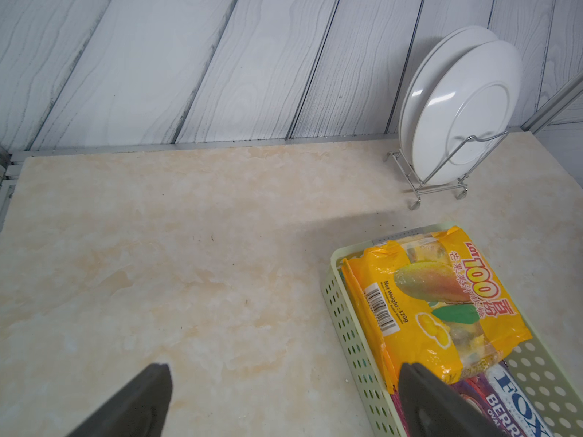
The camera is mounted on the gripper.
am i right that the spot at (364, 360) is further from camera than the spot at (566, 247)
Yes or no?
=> No.
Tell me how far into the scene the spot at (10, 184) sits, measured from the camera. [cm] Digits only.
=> 36.5
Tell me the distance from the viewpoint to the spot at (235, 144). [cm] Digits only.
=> 48.1
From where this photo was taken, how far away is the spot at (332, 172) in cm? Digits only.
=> 48.3
